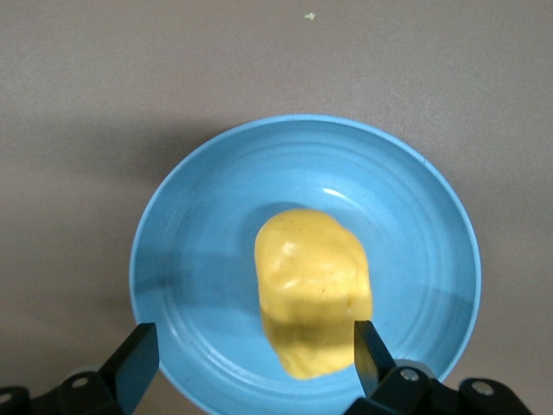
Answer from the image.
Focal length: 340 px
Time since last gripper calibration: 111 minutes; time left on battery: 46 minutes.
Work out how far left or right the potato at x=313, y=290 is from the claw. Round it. Right 1 inch
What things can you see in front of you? I can see a blue plate, a smooth yellow lump that looks like a potato, and my two black gripper fingers over a greyish-brown surface.
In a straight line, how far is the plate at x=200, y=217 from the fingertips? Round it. 3 inches
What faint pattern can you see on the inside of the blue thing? It has faint concentric rings.
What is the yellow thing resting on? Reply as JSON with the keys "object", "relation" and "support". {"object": "yellow lump", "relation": "on", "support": "blue plate"}
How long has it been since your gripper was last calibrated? It has been 111 minutes since my gripper was last calibrated.
